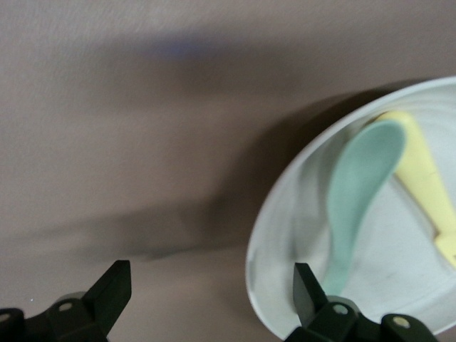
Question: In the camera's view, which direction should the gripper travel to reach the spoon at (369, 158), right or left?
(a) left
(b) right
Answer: (b)

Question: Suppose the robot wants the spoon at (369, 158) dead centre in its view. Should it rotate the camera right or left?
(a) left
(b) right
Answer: (b)

